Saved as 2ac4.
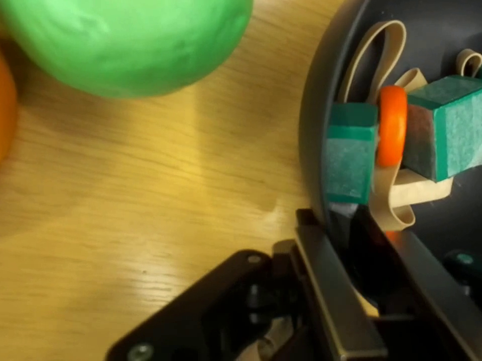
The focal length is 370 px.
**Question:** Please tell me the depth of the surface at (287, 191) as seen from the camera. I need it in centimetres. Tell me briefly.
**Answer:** About 19.2 centimeters.

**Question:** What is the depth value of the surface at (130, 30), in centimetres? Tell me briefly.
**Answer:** It's about 9.2 centimeters away.

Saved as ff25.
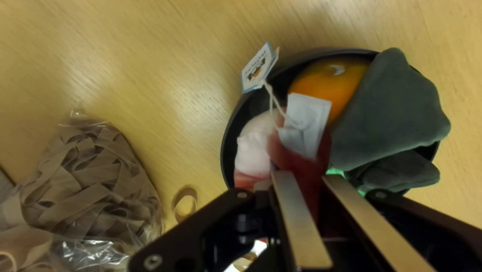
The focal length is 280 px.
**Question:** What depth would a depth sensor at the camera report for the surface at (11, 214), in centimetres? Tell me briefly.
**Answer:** Its depth is about 19.3 centimeters.

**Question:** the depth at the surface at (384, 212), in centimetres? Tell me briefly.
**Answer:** It's roughly 10.5 centimeters from the lens.

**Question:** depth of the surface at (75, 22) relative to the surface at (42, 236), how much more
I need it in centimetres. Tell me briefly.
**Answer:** Close to 3.3 centimeters.

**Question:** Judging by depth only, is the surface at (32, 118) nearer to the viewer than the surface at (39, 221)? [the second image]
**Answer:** nope

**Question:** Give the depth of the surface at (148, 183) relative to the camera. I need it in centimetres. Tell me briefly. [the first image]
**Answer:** 17.4 centimeters from the camera.

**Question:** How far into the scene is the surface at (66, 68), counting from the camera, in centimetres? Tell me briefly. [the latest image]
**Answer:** Roughly 23.8 centimeters.

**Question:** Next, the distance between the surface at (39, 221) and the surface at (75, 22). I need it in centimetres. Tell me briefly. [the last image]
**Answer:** It's about 15.1 centimeters.

